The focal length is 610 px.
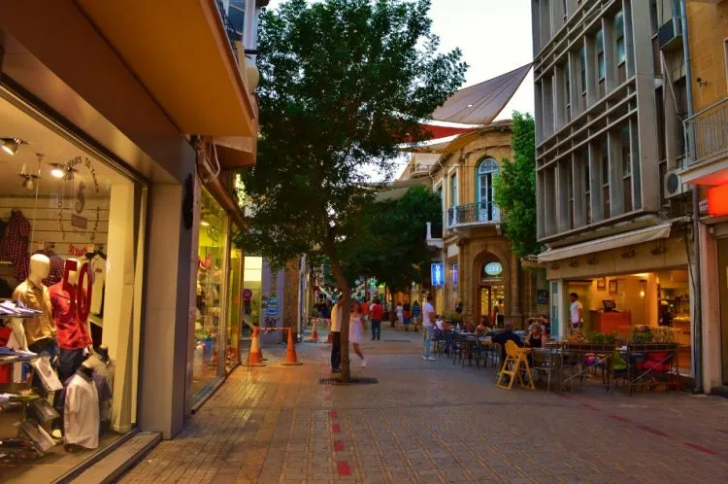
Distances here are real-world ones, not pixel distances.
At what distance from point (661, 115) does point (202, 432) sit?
459 inches

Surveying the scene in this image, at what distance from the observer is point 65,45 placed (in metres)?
4.22

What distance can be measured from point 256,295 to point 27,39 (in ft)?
55.3

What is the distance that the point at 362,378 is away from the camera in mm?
12562

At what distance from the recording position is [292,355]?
15.6 m

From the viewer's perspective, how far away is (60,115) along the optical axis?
480 centimetres

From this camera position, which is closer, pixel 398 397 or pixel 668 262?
pixel 398 397

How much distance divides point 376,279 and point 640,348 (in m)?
27.5

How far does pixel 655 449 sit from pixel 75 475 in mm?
5867

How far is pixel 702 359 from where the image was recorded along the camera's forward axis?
11.4m

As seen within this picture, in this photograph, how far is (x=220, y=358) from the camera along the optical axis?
1209 cm

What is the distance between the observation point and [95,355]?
6203mm

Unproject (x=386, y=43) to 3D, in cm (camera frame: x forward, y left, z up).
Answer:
(1212, -45, 393)

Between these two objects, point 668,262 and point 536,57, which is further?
point 536,57

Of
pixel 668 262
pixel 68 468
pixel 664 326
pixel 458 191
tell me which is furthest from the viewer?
pixel 458 191

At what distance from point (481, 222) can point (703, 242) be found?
19064 millimetres

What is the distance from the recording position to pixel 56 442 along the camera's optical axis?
543 cm

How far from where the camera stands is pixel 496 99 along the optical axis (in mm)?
19984

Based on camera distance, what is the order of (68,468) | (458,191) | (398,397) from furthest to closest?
(458,191) > (398,397) > (68,468)

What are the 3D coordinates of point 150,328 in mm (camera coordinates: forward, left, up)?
(7070, 2459, -1003)

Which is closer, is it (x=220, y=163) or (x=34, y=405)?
(x=34, y=405)

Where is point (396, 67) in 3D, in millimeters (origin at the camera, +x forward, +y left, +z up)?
(11789, -626, 3353)

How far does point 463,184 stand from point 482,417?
2476 centimetres
